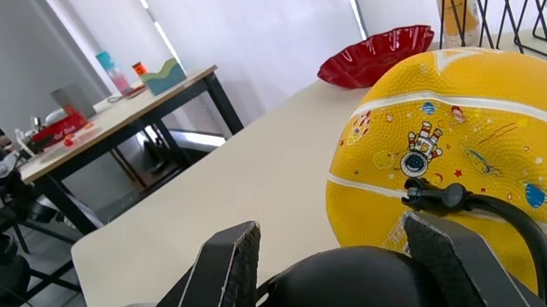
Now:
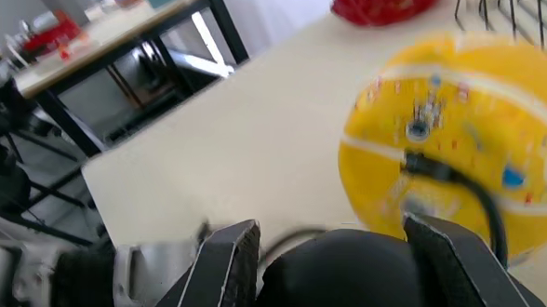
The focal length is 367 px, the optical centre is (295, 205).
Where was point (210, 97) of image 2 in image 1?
[204, 163]
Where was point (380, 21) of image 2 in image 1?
[367, 80]
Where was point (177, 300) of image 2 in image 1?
on the gripper
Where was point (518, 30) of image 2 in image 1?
hidden
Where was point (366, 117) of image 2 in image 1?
[354, 154]
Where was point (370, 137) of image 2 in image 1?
[362, 175]
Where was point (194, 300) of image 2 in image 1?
on the gripper
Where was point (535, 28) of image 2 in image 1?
hidden
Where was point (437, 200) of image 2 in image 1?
hidden
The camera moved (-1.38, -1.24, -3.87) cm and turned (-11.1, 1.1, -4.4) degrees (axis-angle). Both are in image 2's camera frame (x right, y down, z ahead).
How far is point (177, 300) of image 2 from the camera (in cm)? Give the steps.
Match in image 1: it moves with the camera, so can't triangulate
Depth ~ 6.4 cm
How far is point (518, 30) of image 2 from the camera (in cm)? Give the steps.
Match in image 1: hidden, so can't triangulate
Depth ~ 50.7 cm
